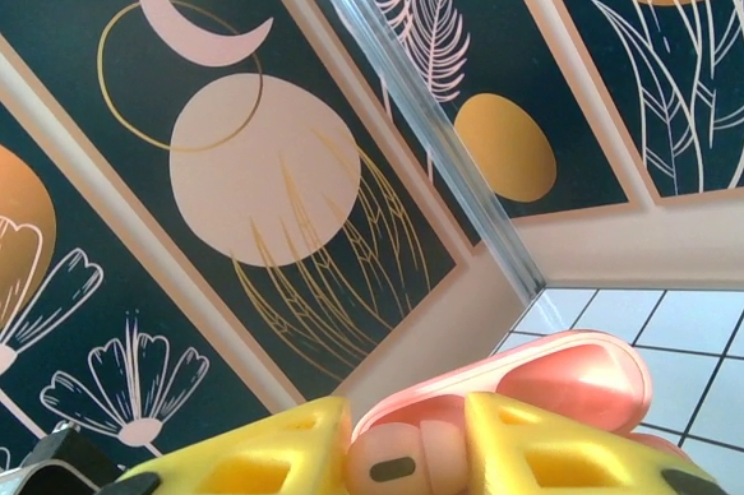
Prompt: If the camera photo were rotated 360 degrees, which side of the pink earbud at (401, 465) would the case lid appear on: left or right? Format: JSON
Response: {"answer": "right"}

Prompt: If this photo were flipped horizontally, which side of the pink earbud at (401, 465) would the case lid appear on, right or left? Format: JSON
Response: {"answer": "left"}

